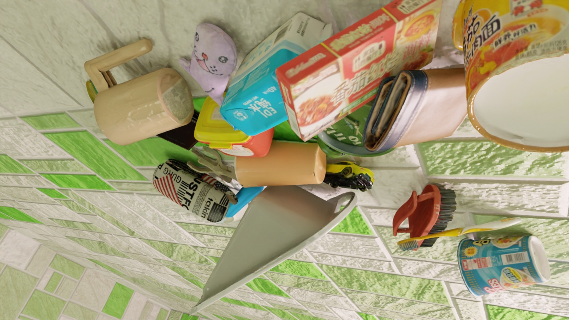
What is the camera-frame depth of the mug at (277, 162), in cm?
61.0
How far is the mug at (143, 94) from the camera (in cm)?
54.8
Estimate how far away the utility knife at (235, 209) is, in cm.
81.8
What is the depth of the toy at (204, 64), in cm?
48.4
